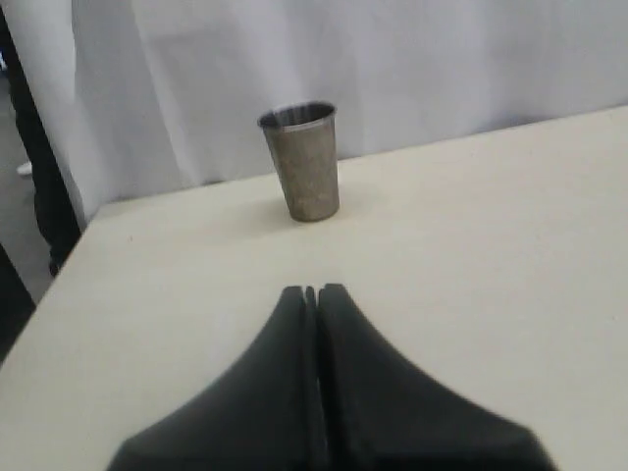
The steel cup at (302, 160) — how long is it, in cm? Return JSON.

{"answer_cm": 13.3}

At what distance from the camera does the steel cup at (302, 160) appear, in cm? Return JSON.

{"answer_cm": 50.0}

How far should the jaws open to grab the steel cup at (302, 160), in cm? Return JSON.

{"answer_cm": 6.7}

